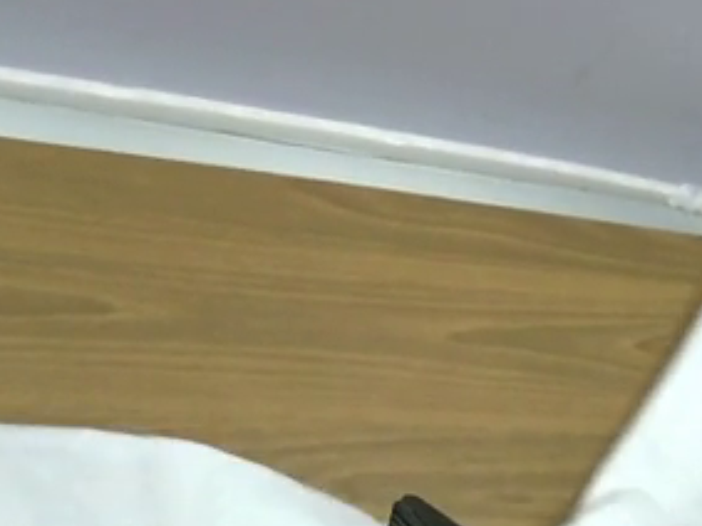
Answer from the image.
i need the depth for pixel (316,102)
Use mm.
447 mm

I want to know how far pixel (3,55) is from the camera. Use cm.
39 cm

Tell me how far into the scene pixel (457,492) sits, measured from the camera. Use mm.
391 mm

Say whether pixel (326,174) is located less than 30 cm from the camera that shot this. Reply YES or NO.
NO

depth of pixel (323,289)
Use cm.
41 cm

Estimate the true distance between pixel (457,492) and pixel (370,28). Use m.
0.19 m

